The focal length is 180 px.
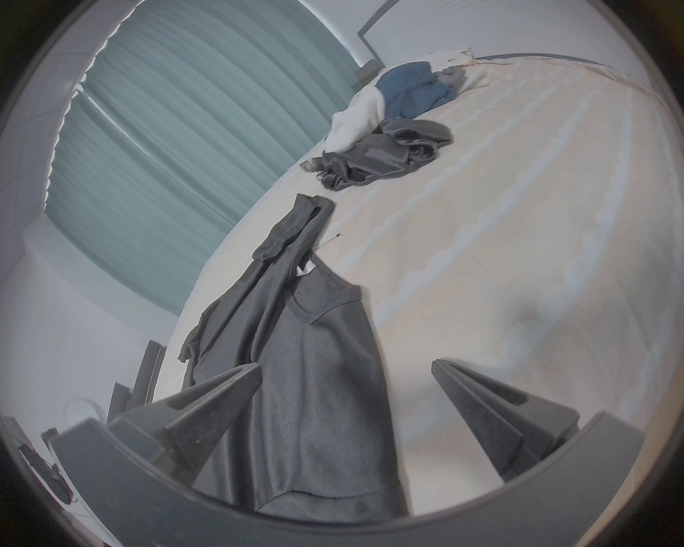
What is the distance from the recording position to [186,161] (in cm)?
105.0

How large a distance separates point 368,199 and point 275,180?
146.5 cm

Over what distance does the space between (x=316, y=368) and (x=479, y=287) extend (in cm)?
12.9

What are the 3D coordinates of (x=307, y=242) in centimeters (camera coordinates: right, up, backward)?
(-4.5, 4.2, -24.1)

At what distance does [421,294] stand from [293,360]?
12.1cm

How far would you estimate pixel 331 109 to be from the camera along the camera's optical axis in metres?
1.145

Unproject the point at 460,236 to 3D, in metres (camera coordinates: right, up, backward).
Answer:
(0.092, 0.029, -0.125)

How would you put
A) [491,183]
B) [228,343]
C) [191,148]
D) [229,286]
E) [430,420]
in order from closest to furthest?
[430,420] < [491,183] < [228,343] < [229,286] < [191,148]

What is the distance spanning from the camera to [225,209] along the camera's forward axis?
1405 millimetres

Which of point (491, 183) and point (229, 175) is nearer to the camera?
point (491, 183)

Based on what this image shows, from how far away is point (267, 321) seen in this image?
0.208 m

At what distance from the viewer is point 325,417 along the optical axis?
0.344 feet

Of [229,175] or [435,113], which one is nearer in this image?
[435,113]

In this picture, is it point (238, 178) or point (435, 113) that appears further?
point (238, 178)

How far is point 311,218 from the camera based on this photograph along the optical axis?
0.295 m

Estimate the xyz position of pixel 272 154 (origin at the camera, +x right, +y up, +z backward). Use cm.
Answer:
(-54.6, 94.9, -125.1)

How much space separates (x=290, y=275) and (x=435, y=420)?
20.1cm

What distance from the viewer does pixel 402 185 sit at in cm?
20.7

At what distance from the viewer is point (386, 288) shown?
0.471 feet

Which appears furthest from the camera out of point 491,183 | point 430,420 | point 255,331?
point 255,331

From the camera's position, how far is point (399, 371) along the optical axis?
10.2cm

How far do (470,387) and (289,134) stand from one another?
1664 millimetres

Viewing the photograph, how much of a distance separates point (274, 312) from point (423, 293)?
170mm
